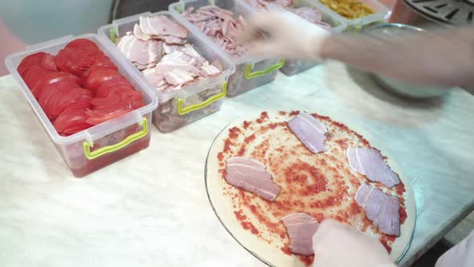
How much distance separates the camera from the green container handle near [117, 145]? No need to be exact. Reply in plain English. Depth: 94 cm.
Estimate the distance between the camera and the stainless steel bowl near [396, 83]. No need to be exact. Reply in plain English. 122 cm.
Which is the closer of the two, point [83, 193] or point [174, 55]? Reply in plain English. Should be point [83, 193].
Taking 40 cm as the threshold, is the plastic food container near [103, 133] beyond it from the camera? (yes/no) yes
